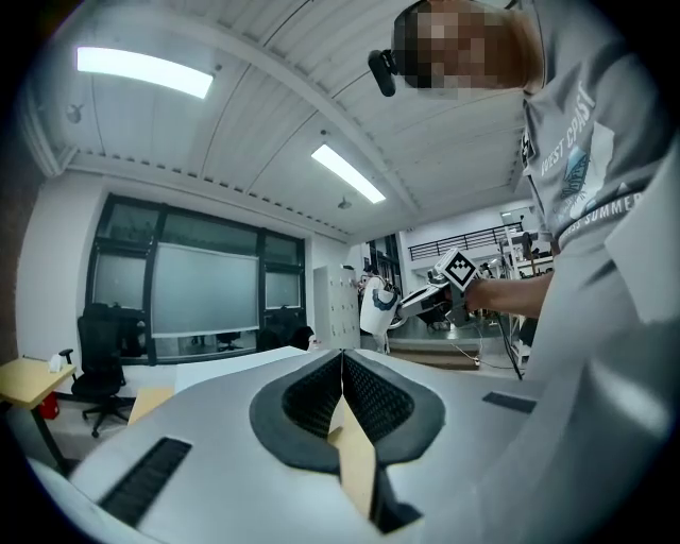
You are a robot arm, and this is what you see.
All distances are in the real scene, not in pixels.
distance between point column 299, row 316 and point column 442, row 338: 283 cm
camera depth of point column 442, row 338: 261 cm
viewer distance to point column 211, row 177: 164 cm
